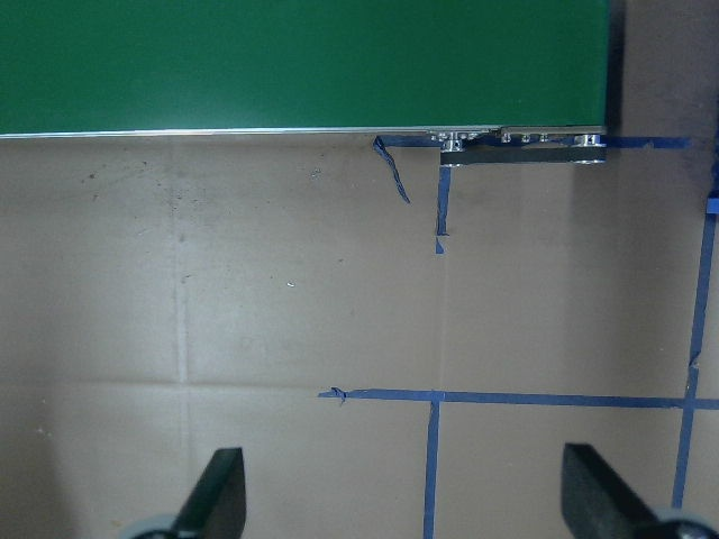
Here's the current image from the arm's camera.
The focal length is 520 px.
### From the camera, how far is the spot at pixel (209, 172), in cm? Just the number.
48

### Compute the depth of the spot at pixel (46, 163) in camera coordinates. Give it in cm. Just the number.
49

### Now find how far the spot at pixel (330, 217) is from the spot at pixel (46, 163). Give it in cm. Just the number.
27

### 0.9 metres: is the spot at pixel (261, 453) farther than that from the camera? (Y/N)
N

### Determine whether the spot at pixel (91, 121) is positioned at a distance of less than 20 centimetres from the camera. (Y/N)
N

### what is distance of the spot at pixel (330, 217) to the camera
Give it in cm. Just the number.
49

